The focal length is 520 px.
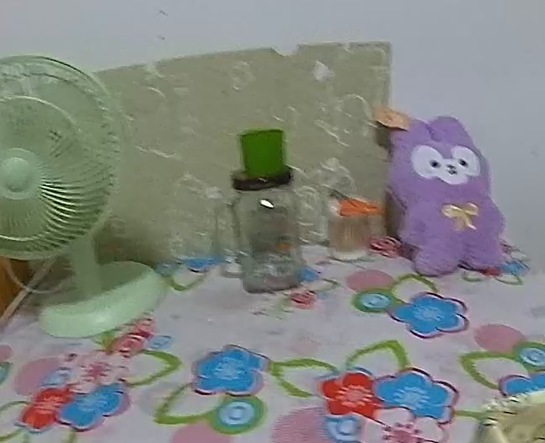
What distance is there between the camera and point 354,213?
0.65 m

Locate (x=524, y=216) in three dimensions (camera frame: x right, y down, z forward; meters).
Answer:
(0.399, -0.017, 0.764)

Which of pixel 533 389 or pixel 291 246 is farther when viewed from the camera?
pixel 291 246

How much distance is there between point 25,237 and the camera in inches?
20.04

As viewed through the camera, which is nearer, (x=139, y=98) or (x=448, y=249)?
(x=448, y=249)

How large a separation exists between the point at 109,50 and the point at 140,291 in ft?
1.08

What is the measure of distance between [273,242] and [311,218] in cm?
16.0

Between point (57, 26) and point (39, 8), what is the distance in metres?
0.04

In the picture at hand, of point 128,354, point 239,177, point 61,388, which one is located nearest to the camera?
point 61,388

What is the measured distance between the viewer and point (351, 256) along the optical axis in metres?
0.69

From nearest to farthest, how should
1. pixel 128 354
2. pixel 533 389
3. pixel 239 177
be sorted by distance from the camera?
pixel 533 389 < pixel 128 354 < pixel 239 177

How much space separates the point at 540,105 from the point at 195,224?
544 millimetres

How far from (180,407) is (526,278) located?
0.44 m

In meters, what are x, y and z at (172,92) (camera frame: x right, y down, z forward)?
(-0.140, -0.178, 0.688)

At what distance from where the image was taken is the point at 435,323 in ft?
1.69

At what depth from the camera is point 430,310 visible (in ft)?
1.78

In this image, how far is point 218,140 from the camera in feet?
2.34

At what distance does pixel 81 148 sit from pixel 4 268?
1.084 ft

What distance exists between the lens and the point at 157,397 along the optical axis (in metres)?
0.46

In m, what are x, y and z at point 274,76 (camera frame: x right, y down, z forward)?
(-0.003, -0.198, 0.688)

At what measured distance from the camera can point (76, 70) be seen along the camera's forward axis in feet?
1.54

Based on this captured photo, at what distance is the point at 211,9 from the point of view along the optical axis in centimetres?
65.4

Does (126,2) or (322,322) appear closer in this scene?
(322,322)
